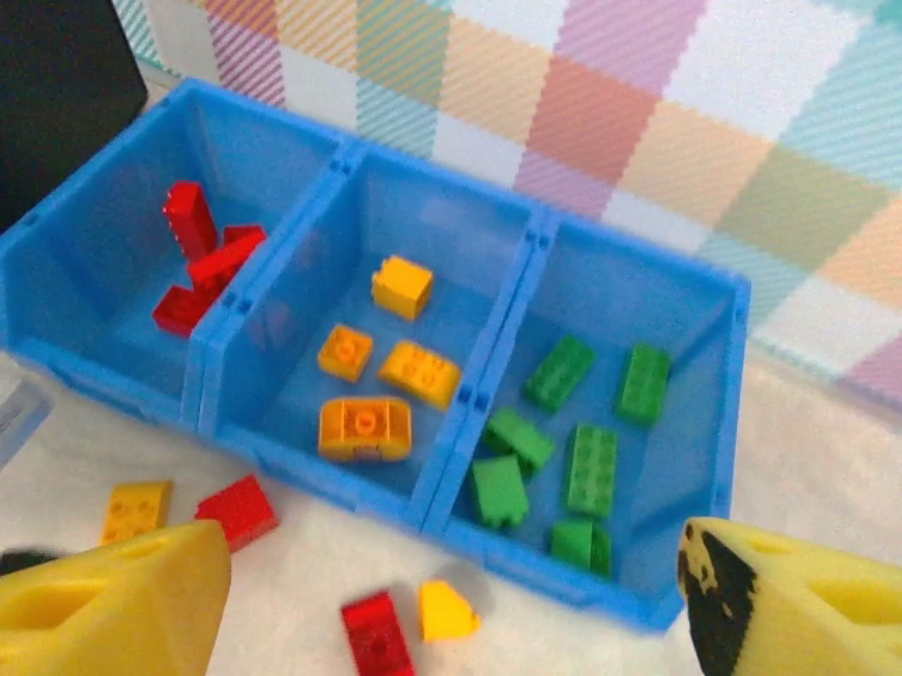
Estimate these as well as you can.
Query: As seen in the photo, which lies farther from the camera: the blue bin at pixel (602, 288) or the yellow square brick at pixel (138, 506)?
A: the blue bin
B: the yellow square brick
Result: A
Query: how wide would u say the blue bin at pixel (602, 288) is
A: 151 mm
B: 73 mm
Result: A
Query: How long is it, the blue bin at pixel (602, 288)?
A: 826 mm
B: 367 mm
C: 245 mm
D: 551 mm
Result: C
